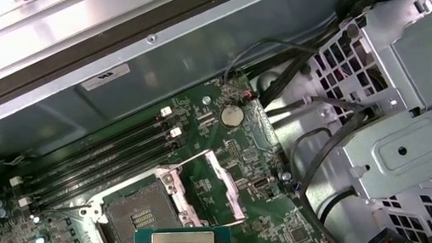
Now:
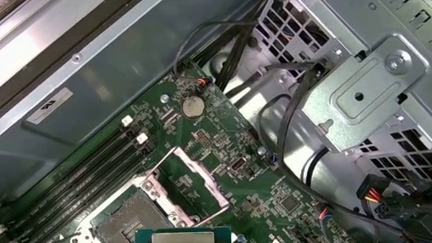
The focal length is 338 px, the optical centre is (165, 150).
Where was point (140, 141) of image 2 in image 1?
[173, 134]
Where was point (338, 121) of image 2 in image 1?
[374, 169]
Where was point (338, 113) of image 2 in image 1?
[377, 161]
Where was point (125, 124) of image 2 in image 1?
[163, 114]
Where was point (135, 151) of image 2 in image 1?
[164, 143]
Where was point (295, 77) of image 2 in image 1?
[338, 115]
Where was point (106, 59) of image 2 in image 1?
[175, 48]
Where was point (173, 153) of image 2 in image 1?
[204, 155]
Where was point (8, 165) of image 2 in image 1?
[47, 122]
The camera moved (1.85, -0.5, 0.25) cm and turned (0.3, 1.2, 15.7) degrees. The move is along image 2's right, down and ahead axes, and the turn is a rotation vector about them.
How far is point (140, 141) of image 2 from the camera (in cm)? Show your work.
Match in image 1: (173, 134)
Lens distortion: small
Corrected for the turn = (173, 134) rotated by (-0.3, -1.2, -15.7) degrees = (162, 135)
Disparity in x = 162 - 140 = 22 px
Pixels from centre = 162 - 165 = -3 px
Depth = (focal length × move right - pixels from centre × move ahead) / disparity = (338 × 1.85 - (-3) × 0.25) / 22 = (625.3 - (-0.75)) / 22 = 626.05 / 22 = 28.5 cm
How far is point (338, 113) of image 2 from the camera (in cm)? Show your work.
Match in image 1: (377, 161)
Lens distortion: small
Corrected for the turn = (377, 161) rotated by (-0.3, -1.2, -15.7) degrees = (363, 107)
Disparity in x = 363 - 338 = 25 px
Pixels from centre = 363 - 165 = 198 px
Depth = (focal length × move right - pixels from centre × move ahead) / disparity = (338 × 1.85 - 198 × 0.25) / 25 = (625.3 - 49.5) / 25 = 575.8 / 25 = 23.0 cm
